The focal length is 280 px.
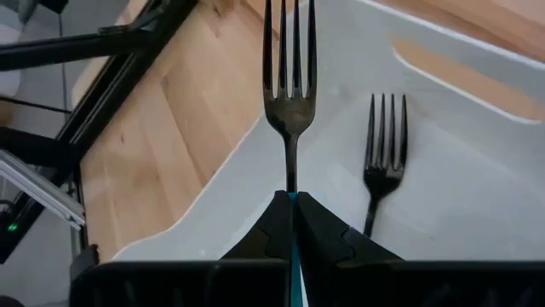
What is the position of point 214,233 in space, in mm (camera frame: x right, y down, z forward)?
(-40, 56, 197)

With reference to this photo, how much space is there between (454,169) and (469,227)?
29mm

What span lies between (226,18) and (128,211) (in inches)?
9.37

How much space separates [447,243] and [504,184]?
38mm

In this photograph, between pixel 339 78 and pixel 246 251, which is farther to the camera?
pixel 339 78

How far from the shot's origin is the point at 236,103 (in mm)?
251

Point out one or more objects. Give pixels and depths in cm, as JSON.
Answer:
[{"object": "held fork", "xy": [289, 112], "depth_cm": 10.8}]

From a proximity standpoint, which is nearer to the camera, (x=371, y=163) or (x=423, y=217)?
(x=423, y=217)

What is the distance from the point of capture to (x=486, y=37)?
0.149m

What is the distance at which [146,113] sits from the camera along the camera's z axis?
0.339 metres

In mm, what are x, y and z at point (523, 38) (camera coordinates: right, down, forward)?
(130, -60, 140)

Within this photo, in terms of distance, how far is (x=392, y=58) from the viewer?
6.99 inches

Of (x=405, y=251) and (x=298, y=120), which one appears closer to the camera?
(x=298, y=120)

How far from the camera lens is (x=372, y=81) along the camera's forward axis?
181 millimetres

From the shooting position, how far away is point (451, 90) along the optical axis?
15.3 centimetres

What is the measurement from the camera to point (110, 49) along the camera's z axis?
322 mm

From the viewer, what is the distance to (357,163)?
0.173 meters

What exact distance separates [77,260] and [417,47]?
0.410m
